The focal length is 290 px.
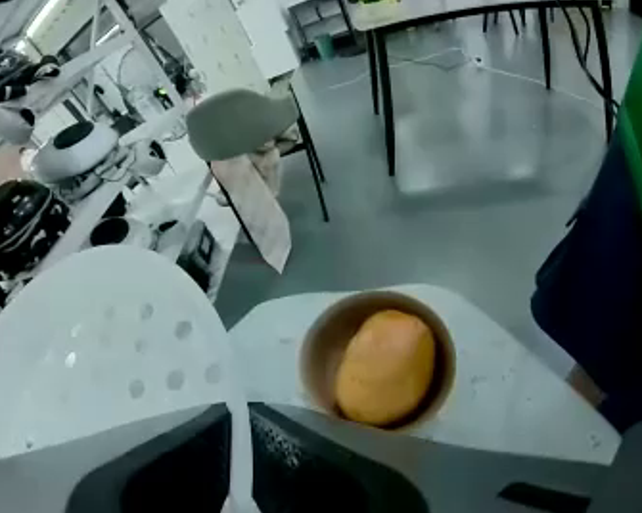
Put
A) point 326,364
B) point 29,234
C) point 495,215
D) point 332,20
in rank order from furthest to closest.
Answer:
point 332,20
point 495,215
point 29,234
point 326,364

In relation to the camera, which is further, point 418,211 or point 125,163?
point 418,211

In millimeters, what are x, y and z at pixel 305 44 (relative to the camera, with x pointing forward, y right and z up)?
(3376, -56, 2763)

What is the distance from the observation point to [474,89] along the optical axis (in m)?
1.989

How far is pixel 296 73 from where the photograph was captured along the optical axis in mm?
3344

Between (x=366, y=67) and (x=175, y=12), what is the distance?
104.49 inches

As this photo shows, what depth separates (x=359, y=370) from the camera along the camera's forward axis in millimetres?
213

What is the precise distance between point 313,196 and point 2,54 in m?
1.579

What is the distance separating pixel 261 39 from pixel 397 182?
297.4 centimetres

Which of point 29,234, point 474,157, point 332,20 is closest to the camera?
point 29,234

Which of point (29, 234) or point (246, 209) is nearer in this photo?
point (29, 234)

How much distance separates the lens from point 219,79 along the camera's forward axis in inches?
135.39

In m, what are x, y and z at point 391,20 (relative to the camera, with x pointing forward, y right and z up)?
(1.007, 0.334, 0.926)

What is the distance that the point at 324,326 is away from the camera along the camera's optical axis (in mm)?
252

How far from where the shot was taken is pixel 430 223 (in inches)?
53.51

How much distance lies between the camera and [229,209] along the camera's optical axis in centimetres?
204.9

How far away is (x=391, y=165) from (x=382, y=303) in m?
1.454

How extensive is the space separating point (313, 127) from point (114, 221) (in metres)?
1.734

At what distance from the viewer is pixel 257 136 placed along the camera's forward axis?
1.064 m

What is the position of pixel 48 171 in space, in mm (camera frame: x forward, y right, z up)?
(757, -997, 345)

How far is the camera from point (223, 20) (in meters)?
2.954

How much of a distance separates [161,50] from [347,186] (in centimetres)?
442.9

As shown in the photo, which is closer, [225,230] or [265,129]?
[265,129]
